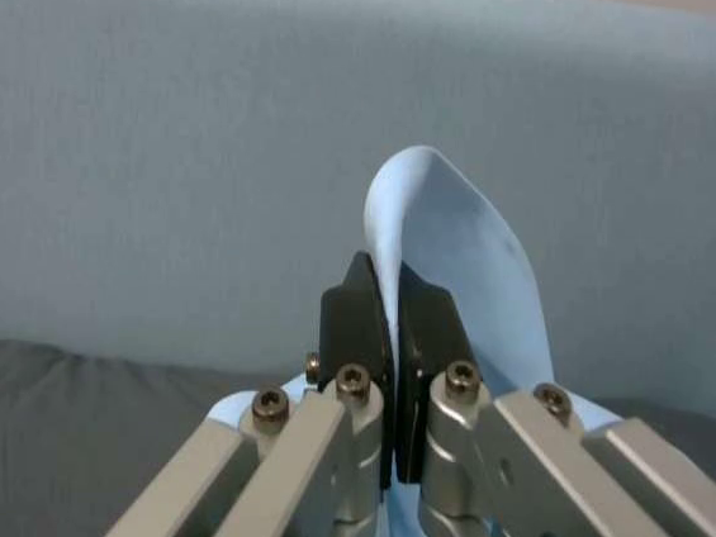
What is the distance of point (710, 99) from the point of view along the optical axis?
470mm

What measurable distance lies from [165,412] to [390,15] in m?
0.405

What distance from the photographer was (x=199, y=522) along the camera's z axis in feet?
0.209

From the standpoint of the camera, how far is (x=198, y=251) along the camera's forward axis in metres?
0.472

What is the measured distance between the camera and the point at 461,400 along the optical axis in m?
0.089

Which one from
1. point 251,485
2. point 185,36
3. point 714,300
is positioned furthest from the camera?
point 714,300

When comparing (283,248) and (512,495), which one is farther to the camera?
(283,248)

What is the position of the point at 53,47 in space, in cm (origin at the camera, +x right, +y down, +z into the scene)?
(-29.7, -16.2, 38.9)

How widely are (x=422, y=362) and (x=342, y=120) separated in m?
0.370

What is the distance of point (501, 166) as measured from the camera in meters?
0.473

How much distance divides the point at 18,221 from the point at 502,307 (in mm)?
518

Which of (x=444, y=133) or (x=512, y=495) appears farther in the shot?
(x=444, y=133)

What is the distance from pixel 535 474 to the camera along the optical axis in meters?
0.069

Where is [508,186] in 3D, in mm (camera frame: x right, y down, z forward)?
(173, -70, 482)

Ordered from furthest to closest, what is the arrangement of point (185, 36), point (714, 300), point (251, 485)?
1. point (714, 300)
2. point (185, 36)
3. point (251, 485)

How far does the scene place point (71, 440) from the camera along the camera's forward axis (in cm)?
40.5

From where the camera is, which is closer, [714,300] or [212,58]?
[212,58]

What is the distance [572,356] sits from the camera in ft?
1.894

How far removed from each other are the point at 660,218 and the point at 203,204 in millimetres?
542

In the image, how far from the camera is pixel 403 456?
3.97 inches

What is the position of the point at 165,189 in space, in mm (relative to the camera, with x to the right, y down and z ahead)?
(-213, -66, 445)

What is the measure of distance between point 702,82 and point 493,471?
546 millimetres
